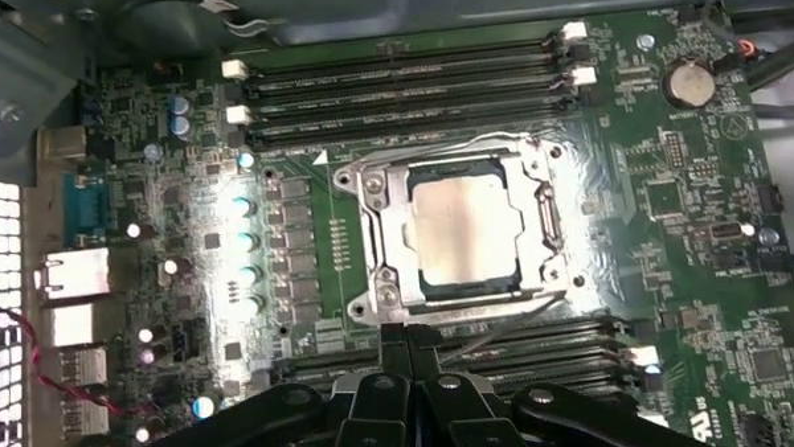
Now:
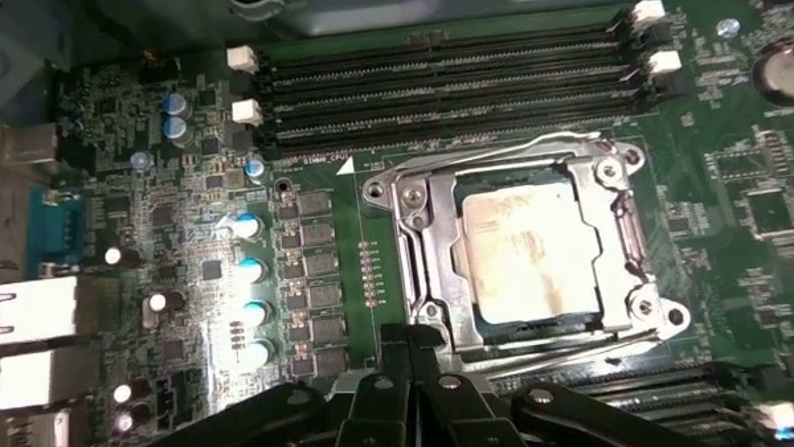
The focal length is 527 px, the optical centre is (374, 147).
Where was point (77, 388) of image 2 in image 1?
[110, 331]
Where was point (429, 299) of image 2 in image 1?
[384, 266]
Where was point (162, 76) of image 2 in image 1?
[167, 79]
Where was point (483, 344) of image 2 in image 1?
[425, 300]
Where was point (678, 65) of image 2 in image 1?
[593, 80]
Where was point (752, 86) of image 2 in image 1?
[660, 93]
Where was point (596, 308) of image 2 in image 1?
[516, 274]
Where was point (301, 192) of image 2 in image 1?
[283, 179]
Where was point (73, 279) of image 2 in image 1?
[105, 250]
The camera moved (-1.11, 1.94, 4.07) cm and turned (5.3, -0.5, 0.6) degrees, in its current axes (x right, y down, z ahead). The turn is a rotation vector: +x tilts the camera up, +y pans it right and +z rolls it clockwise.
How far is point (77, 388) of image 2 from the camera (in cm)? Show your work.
Same point in image 1: (110, 331)
Lens distortion: small
With the camera's turn undone = (110, 331) rotated by (-5.3, 0.5, -0.6) degrees = (108, 390)
Disparity in x = 108 - 77 = 31 px
Pixels from centre = 108 - 374 = -266 px
Depth = (focal length * move right - pixels from centre * move ahead) / disparity = (527 * (-1.11) - (-266) * 4.07) / 31 = (-584.97 - (-1082.62)) / 31 = 497.65 / 31 = 16.1 cm
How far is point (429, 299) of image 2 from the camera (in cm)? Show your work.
Same point in image 1: (384, 266)
Lens distortion: small
With the camera's turn undone = (384, 266) rotated by (-5.3, 0.5, -0.6) degrees = (390, 318)
Disparity in x = 390 - 429 = -39 px
Pixels from centre = 390 - 374 = 16 px
Depth = (focal length * move right - pixels from centre * move ahead) / disparity = (527 * (-1.11) - 16 * 4.07) / (-39) = (-584.97 - 65.12) / (-39) = -650.09 / (-39) = 16.7 cm
